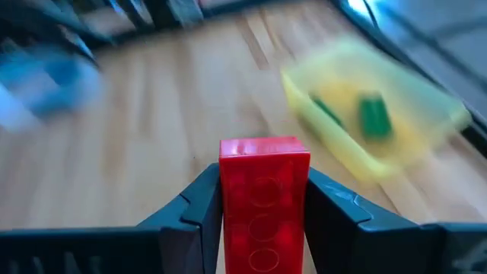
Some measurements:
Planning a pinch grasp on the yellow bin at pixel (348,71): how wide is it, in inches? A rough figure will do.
I'd put it at 7 inches.
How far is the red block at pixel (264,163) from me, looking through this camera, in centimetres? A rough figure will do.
I'd estimate 8 centimetres.
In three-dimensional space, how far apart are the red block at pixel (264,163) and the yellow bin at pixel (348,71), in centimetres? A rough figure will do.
That's roughly 35 centimetres.
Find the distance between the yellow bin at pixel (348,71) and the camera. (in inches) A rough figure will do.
About 15 inches.
